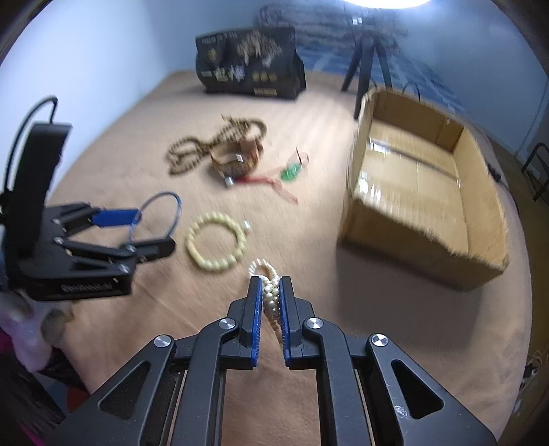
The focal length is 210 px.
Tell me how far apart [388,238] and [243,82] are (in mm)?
389

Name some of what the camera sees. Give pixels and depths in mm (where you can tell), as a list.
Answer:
- open cardboard box [422,178]: 211 mm
- bunched white pearl necklace [269,297]

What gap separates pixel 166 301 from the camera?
0.170 m

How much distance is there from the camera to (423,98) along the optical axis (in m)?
0.387

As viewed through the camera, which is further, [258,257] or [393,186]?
[393,186]

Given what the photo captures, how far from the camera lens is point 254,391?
126 mm

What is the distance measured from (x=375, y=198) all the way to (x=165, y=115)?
1.401 ft

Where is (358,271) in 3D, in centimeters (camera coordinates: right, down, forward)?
(7.6, 3.7, 16.9)

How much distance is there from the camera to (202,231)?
8.04 inches

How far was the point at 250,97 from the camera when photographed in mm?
361

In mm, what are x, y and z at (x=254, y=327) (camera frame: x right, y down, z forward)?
(-6, 38, 75)

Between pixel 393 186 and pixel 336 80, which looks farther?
pixel 336 80

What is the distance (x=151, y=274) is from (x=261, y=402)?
156 millimetres

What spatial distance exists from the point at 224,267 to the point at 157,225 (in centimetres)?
10.1

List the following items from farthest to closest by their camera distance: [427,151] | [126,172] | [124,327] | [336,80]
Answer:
[336,80] → [126,172] → [427,151] → [124,327]

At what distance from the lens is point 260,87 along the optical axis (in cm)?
33.8

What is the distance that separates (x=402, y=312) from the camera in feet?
0.475

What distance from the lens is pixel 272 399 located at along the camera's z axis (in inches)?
4.79
